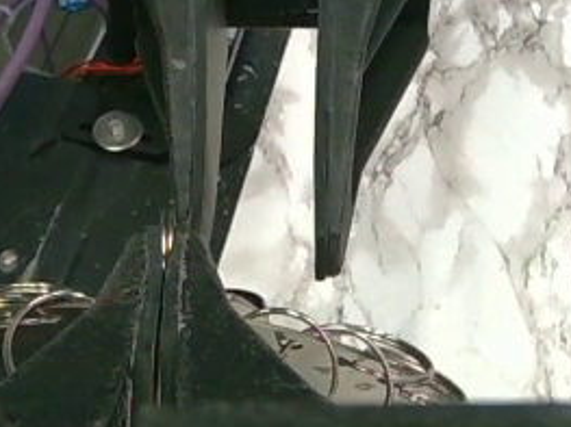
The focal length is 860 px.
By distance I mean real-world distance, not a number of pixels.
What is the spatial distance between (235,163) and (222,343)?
39.9cm

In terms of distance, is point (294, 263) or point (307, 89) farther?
point (307, 89)

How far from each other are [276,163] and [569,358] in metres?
0.183

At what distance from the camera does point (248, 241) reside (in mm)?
462

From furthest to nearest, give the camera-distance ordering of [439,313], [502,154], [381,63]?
[502,154]
[439,313]
[381,63]

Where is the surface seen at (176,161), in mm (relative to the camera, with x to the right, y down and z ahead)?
(-21, -10, 159)

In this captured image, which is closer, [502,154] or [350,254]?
[350,254]

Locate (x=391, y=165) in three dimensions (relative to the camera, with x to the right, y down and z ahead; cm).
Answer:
(6.0, -2.8, 49.5)

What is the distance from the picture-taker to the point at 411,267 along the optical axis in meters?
0.456

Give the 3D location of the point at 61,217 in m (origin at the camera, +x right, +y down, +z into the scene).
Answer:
(-0.123, 0.002, 0.462)

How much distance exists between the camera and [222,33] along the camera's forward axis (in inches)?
7.57

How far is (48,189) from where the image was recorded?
47.2 centimetres

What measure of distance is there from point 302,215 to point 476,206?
95 millimetres

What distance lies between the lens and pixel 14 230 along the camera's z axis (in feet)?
1.493

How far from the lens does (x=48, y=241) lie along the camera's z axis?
0.453m

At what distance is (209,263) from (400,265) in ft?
1.091

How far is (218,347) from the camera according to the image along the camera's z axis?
96 millimetres

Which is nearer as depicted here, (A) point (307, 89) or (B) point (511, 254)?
(B) point (511, 254)

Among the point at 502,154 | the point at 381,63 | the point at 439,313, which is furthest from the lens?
the point at 502,154

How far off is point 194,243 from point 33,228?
335 millimetres

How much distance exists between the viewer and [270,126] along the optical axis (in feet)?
1.671

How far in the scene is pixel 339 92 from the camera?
15.8 cm

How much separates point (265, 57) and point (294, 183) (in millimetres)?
105
